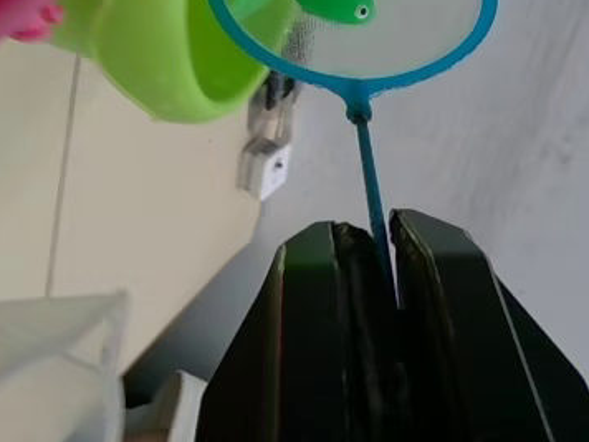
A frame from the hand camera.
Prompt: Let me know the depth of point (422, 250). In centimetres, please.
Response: approx. 7.4 centimetres

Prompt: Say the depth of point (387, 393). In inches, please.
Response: approx. 2.6 inches

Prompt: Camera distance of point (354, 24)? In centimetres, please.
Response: approx. 16.7 centimetres

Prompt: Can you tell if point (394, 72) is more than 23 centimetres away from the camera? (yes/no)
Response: no

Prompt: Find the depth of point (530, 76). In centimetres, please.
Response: approx. 59.0 centimetres

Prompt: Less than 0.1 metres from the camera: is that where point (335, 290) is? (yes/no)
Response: yes

